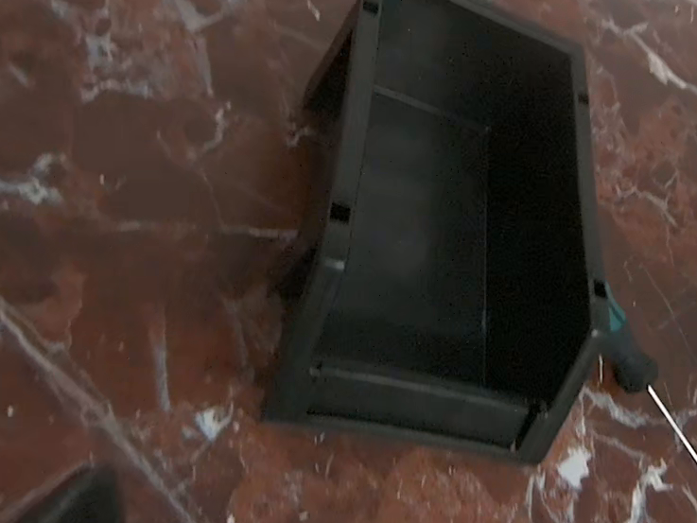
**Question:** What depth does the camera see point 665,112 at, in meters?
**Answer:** Looks like 0.432 meters.

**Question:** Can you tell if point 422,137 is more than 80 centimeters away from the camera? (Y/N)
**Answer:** N

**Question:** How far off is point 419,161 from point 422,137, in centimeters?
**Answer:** Close to 1.5 centimeters.

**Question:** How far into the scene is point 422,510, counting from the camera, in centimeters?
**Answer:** Somewhere near 28.2 centimeters.

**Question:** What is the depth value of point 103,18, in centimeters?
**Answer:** About 29.3 centimeters.

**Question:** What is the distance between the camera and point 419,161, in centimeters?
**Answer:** Close to 33.1 centimeters.

